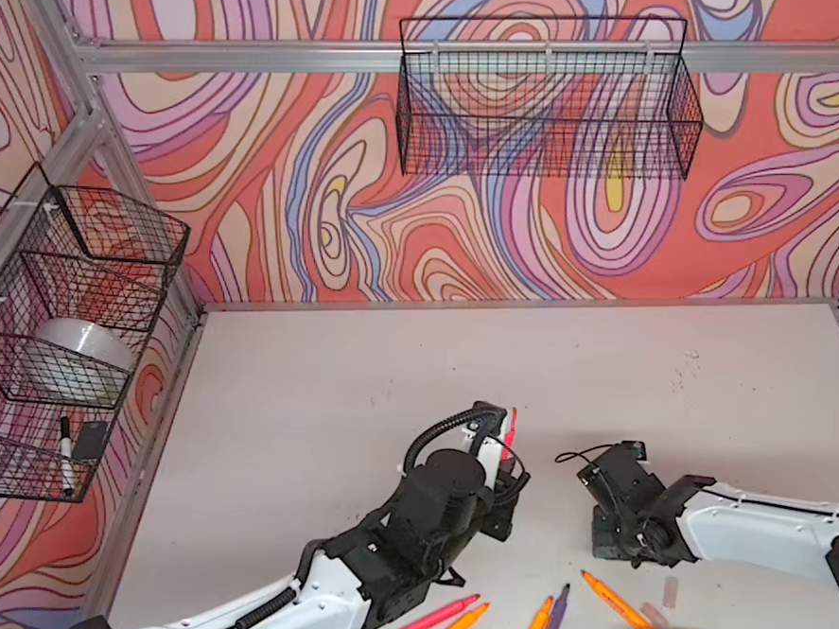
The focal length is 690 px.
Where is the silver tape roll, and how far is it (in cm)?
(83, 358), 71.1 cm
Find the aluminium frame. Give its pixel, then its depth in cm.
(108, 127), 96.9 cm
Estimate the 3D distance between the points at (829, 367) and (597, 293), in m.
0.414
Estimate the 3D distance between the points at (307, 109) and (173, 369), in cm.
51.0
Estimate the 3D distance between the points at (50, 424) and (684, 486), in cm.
68.1
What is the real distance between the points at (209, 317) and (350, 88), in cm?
50.0
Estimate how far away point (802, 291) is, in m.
1.298
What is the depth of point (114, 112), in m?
0.988
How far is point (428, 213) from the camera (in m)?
1.145
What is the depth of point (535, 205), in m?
1.138
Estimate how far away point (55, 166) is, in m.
0.862
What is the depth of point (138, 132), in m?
1.011
